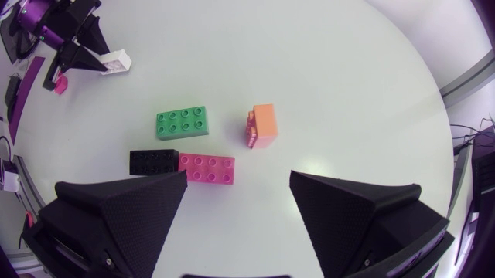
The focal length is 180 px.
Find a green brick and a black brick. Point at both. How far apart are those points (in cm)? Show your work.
Green brick: at (183, 123), depth ≈ 20.0 cm
Black brick: at (153, 161), depth ≈ 18.7 cm
Difference across the image ≈ 5.7 cm
Depth difference = 20.0 - 18.7 = 1.3 cm
Distance = √(difference across the image² + depth difference²) = √(5.7² + 1.3²) = 5.8 cm
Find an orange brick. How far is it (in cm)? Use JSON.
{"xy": [264, 126], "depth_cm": 15.6}
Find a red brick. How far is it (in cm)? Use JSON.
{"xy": [206, 167], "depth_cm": 18.7}
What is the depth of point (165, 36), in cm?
26.3
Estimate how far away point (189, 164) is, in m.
0.187
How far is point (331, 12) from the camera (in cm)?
30.1
